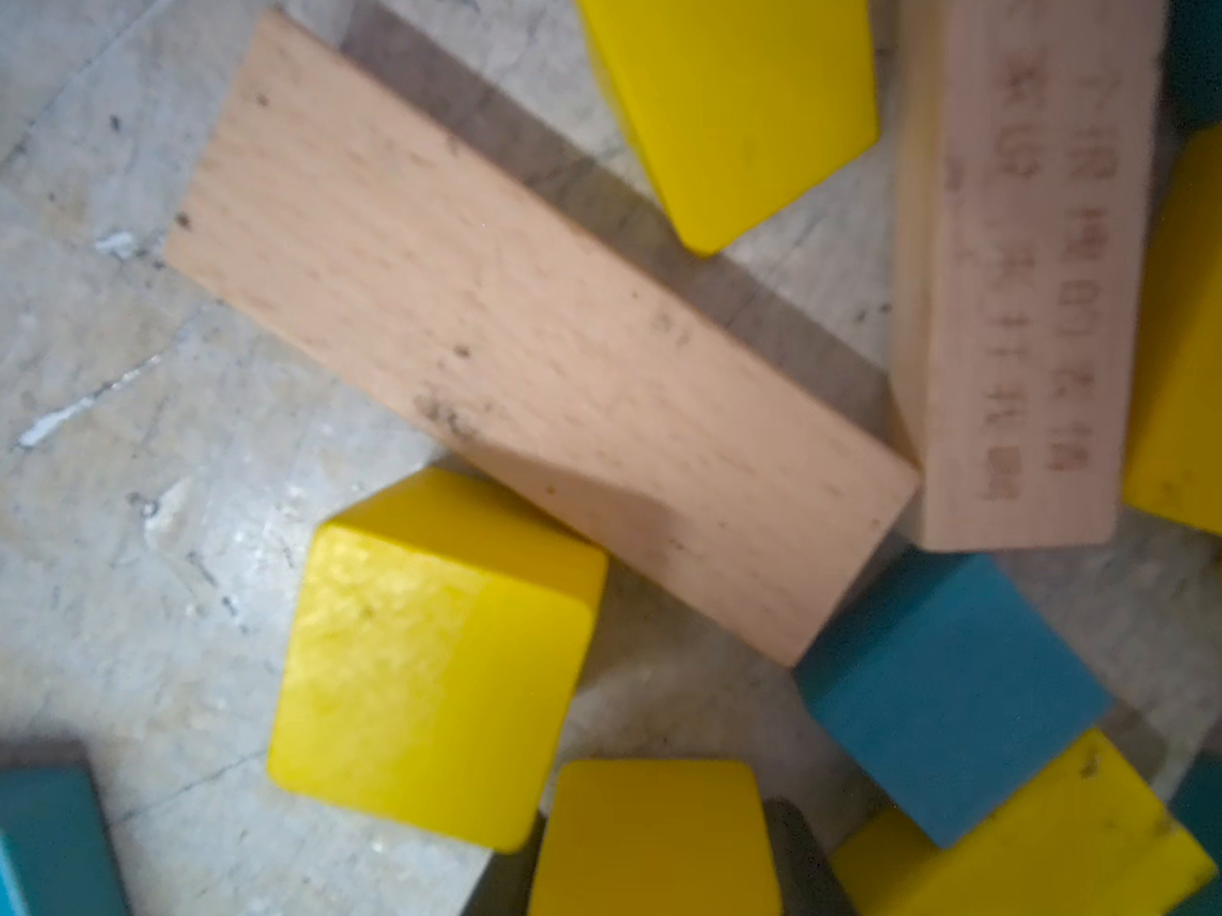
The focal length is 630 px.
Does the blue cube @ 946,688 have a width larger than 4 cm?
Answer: no
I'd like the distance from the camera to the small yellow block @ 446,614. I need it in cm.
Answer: around 6.4 cm
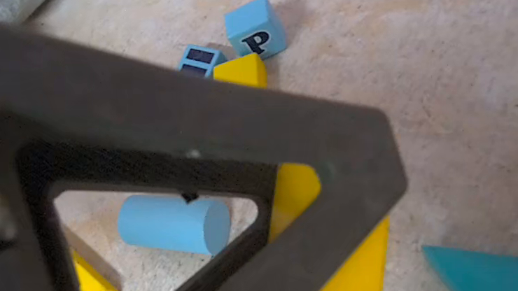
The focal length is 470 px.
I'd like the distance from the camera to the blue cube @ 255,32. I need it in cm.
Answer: around 27.8 cm
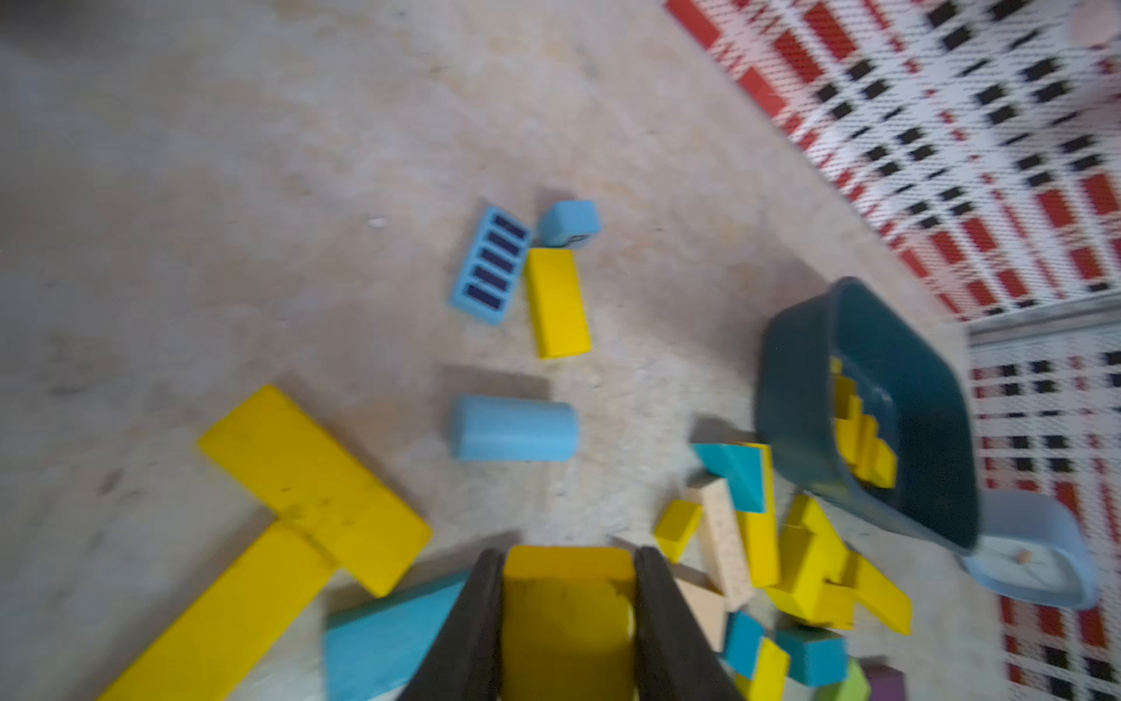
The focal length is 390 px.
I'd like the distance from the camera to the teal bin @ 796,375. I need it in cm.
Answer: around 29.4 cm
